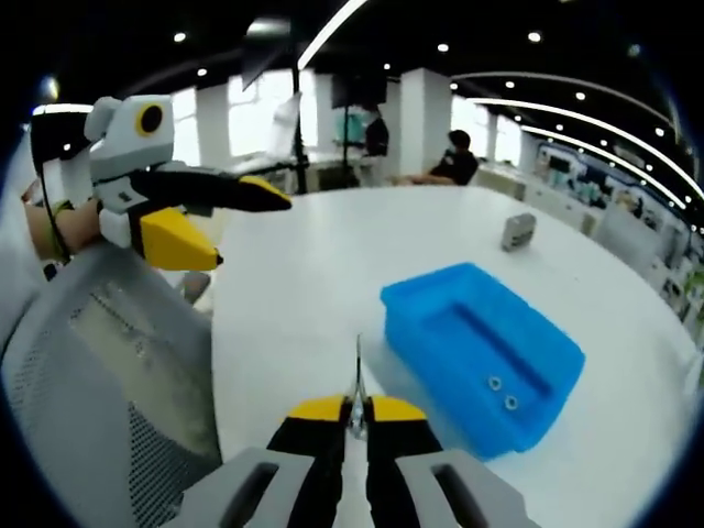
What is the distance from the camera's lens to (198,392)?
163 millimetres

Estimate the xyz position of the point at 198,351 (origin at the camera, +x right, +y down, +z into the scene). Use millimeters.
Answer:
(-166, 74, 198)

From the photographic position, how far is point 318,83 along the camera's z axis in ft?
9.520

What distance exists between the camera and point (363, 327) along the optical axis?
0.767 feet

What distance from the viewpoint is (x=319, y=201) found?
2.063 feet

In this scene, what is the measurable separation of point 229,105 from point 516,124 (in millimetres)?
6752

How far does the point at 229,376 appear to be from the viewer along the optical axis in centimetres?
17.5

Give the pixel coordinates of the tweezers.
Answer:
(358, 380)

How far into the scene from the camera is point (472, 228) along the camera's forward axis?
0.483 m

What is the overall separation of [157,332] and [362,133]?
1.847 meters

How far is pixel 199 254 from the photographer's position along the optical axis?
0.087 meters

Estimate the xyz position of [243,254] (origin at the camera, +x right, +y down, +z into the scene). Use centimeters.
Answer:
(-19.2, -4.6, 36.7)

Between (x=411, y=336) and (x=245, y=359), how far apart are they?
15.2 centimetres

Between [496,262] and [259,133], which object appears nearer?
[496,262]

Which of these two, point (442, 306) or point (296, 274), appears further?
point (296, 274)

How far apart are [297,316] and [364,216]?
1.112 ft

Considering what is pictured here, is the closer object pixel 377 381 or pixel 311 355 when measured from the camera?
pixel 377 381

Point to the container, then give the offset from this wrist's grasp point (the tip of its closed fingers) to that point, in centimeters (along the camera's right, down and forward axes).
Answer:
[479,352], offset (11.6, 0.7, 7.1)

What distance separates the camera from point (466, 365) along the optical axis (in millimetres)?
185
